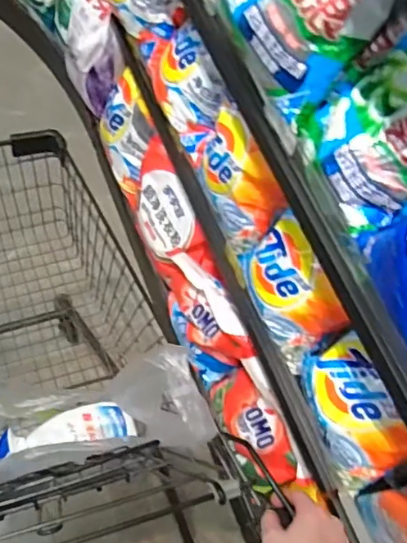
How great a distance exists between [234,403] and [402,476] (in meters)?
0.38

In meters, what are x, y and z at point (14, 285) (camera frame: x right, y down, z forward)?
(-0.388, 0.030, 1.088)

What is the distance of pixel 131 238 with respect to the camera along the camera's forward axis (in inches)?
65.40

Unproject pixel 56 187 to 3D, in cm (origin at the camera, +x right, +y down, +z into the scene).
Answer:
(-27.9, -15.5, 102.8)

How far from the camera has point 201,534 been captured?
4.140ft

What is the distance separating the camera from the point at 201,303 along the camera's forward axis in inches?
48.29

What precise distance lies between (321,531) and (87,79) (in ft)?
4.59

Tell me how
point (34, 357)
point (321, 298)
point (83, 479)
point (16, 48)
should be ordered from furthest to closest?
point (16, 48)
point (34, 357)
point (321, 298)
point (83, 479)

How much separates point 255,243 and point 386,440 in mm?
418

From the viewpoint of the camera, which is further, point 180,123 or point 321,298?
point 180,123

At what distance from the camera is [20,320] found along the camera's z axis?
41.95 inches

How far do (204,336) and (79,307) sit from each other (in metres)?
0.30

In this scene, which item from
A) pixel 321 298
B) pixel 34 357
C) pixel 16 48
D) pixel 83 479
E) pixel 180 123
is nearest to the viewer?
pixel 83 479

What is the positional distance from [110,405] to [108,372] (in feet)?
0.33

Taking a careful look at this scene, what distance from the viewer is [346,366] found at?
886 mm

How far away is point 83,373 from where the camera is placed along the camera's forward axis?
1.04 m

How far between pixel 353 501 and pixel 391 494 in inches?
3.70

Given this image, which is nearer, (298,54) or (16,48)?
(298,54)

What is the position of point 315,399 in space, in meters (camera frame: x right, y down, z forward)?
(0.180, 0.211, 0.908)

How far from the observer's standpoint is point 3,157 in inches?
36.49

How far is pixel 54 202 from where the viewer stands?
106.7 centimetres

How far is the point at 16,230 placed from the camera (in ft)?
3.58
